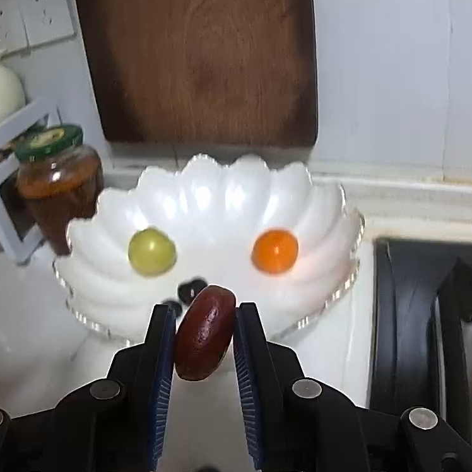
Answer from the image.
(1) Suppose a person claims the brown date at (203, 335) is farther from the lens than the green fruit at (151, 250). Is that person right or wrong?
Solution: wrong
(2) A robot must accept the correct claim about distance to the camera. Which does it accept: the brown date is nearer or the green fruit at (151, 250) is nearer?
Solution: the brown date is nearer
